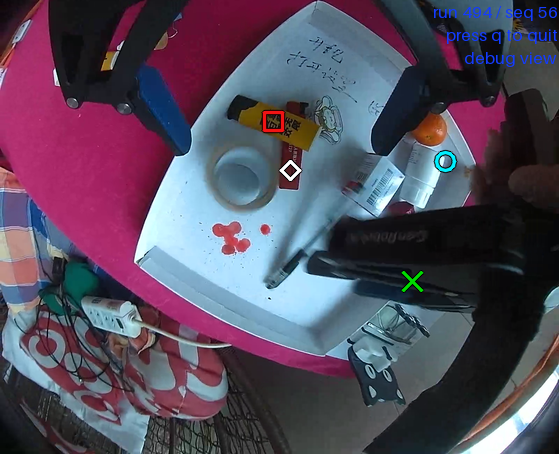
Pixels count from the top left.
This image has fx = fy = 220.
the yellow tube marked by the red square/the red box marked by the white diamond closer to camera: The yellow tube
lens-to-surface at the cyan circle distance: 7.8 inches
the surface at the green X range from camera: 3.2 inches
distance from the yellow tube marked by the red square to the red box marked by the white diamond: 1.8 inches
